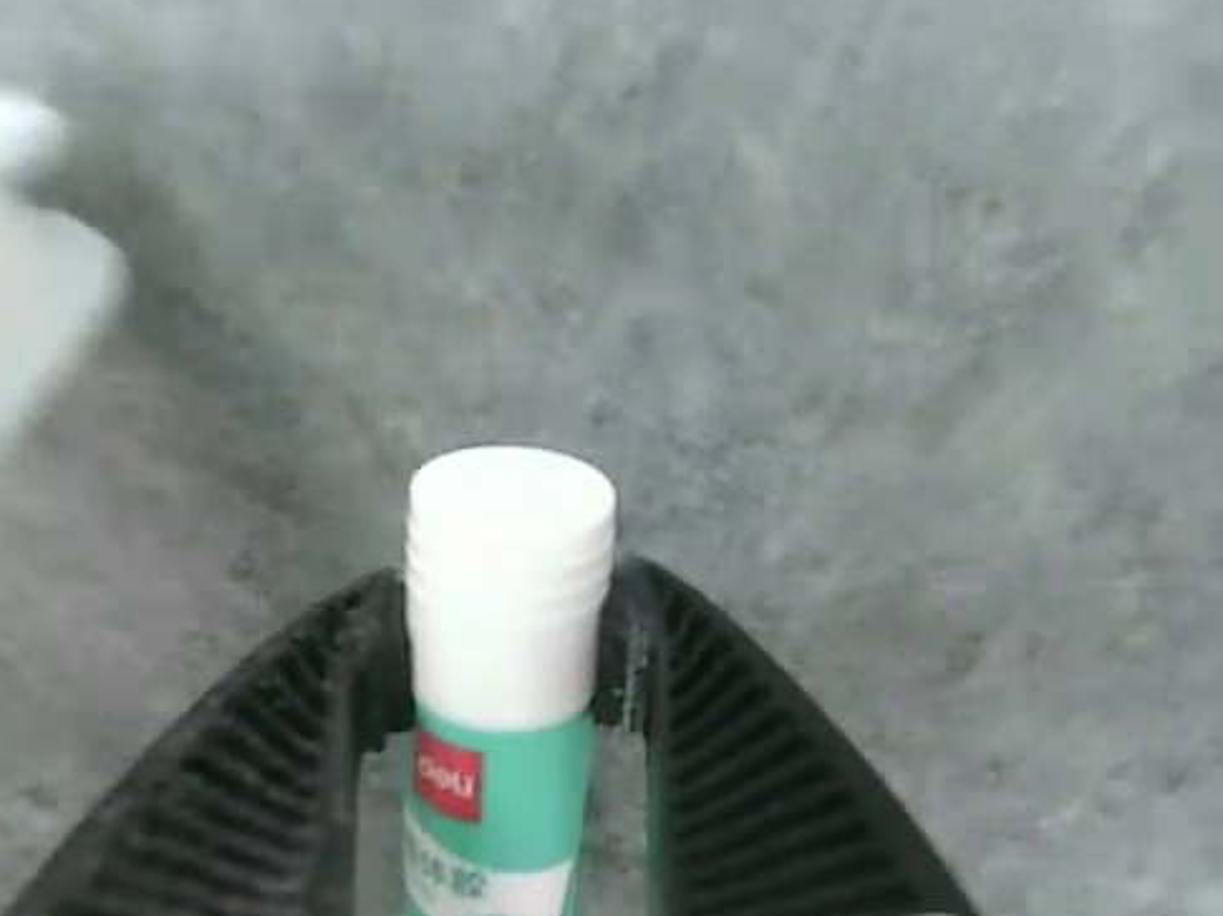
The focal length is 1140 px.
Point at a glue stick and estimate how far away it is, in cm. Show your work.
Position in the image: (508, 526)
Opposite edges: (414, 759), (588, 762)
Size in pixels = √((588 - 414)² + (762 - 759)²) = 174 px
True size ≈ 1.9 cm
Depth = focal length · true size / size in pixels = 1140 · 1.9 / 174 = 12.4 cm
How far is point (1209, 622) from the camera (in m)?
0.13
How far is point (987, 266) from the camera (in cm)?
12.2
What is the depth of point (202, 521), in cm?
13.8
